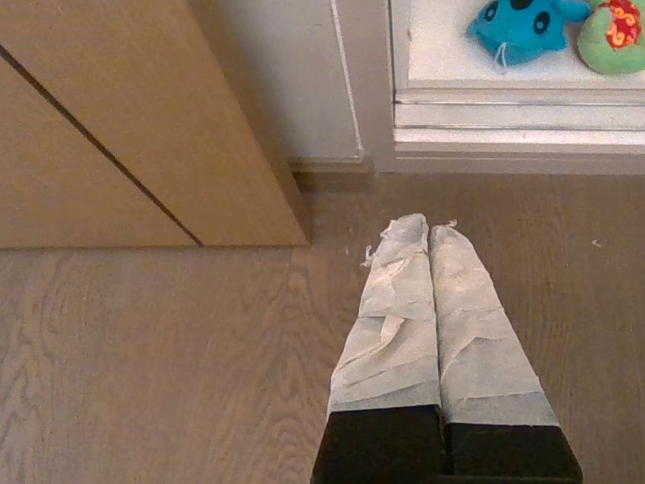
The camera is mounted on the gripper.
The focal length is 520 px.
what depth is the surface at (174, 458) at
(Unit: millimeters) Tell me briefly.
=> Estimated at 710 millimeters.
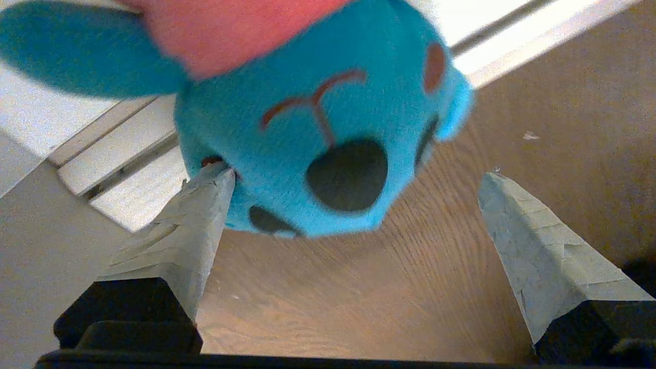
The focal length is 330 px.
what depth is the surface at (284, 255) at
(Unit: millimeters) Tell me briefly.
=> Estimated at 415 millimeters.
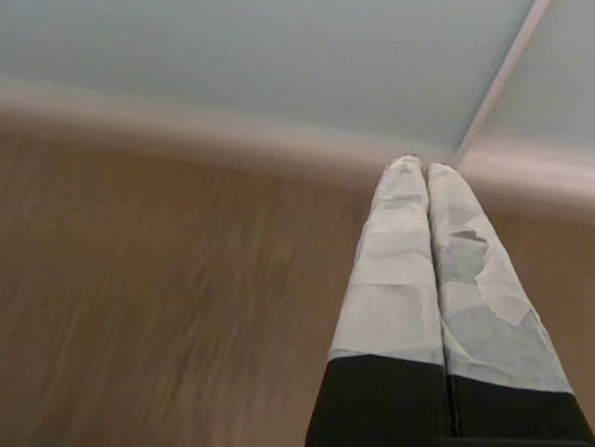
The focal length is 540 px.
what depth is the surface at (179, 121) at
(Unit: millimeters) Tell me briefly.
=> Estimated at 796 millimeters.
